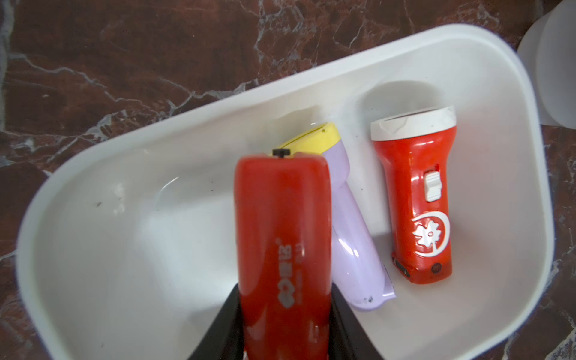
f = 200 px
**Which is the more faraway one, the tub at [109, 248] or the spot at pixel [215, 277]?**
the spot at pixel [215, 277]

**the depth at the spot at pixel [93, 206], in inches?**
3.7 in

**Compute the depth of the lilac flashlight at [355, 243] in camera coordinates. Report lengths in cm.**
12.8 cm

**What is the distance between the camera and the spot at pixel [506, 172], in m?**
0.121 m

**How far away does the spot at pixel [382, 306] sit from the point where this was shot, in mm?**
150 mm

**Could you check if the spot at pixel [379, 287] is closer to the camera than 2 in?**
no

